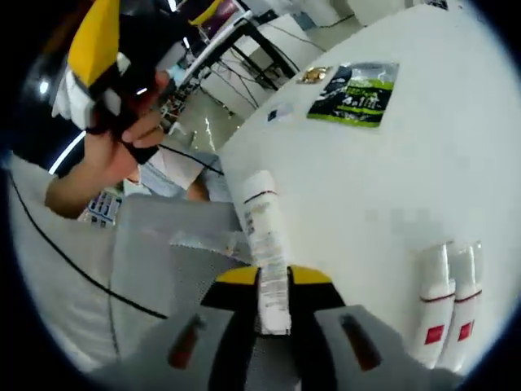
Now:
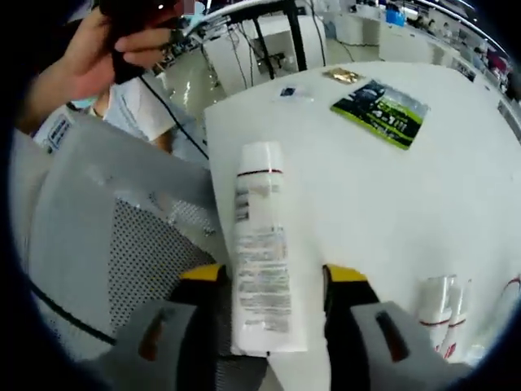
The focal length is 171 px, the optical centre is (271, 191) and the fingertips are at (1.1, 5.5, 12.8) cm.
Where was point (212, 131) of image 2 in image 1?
[226, 172]
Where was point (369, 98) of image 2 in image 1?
[339, 88]
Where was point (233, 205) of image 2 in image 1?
[246, 224]
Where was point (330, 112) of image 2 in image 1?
[307, 120]
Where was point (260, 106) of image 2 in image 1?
[254, 138]
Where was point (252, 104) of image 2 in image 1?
[249, 138]
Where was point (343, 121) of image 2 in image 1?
[319, 124]
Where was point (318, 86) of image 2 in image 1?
[295, 98]
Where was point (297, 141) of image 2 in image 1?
[285, 159]
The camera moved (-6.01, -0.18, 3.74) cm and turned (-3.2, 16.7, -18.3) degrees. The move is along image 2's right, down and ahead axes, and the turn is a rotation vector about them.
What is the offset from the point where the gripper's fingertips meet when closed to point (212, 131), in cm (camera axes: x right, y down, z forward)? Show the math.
Match in image 1: (226, 172)
Lens distortion: too large to triangulate
Estimated depth ≈ 23.9 cm
Right of the camera ≈ -9.1 cm
Down from the camera ≈ -9.1 cm
Offset = (right, down, depth) - fingertips = (-9.1, -9.1, 23.9) - (1.1, 5.5, 12.8) = (-10.2, -14.6, 11.1) cm
Between the fingers? no
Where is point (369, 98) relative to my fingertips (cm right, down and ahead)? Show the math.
Match in image 1: (339, 88)
Lens distortion: too large to triangulate
Estimated depth ≈ 19.5 cm
Right of the camera ≈ 14.5 cm
Down from the camera ≈ -13.6 cm
Offset = (right, down, depth) - fingertips = (14.5, -13.6, 19.5) - (1.1, 5.5, 12.8) = (13.4, -19.1, 6.7) cm
Between the fingers? no
